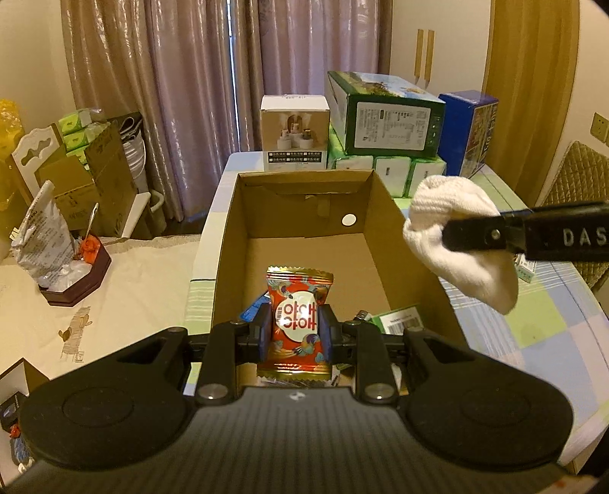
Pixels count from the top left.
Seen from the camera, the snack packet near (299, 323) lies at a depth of thirteen centimetres.
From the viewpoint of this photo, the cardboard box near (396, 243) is thirty-six centimetres away.
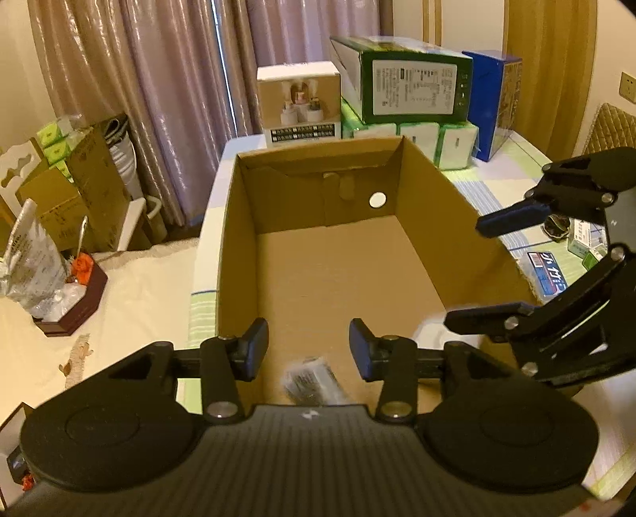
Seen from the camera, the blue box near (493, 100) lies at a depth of forty-four centimetres.
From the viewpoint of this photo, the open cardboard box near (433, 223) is thirty-one centimetres away.
